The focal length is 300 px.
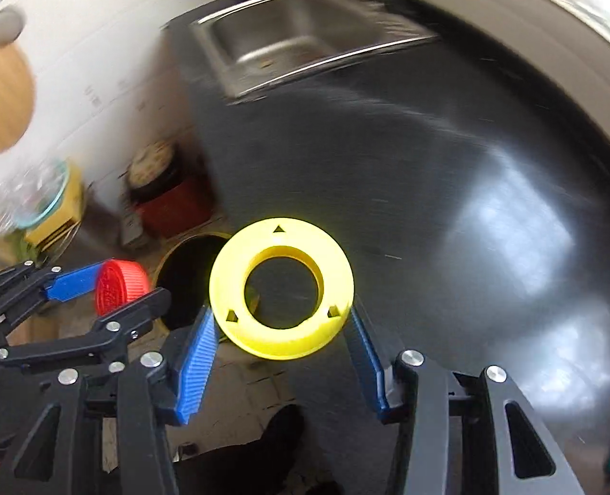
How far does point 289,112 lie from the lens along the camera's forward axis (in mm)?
352

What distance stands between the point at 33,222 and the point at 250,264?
42.59 inches

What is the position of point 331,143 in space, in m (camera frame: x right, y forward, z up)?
(0.032, 0.319, 0.117)

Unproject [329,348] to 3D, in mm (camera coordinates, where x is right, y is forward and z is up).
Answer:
(21, 231, -83)

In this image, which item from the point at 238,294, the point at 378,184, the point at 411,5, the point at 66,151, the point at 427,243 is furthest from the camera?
the point at 66,151

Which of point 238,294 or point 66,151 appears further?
point 66,151

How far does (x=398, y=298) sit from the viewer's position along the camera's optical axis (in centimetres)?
24.0

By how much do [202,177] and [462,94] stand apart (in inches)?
39.79

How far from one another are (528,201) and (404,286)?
18.3 cm

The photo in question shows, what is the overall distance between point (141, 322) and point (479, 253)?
274mm

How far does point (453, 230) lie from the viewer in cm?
25.7

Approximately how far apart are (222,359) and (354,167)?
35.24 inches

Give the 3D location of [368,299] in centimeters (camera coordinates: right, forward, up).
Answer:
(5.4, 24.4, -4.4)

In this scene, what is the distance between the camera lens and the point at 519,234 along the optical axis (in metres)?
0.242

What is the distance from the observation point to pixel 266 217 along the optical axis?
0.292 meters

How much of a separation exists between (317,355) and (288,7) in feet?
2.748

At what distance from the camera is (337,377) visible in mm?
221

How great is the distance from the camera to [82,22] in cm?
51.9

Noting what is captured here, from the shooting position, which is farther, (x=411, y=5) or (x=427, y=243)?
(x=411, y=5)

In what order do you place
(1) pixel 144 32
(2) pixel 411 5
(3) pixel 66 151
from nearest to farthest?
1. (2) pixel 411 5
2. (1) pixel 144 32
3. (3) pixel 66 151

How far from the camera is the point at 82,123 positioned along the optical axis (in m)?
0.807

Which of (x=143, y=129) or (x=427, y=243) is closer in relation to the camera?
(x=427, y=243)

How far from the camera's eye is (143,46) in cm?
70.8
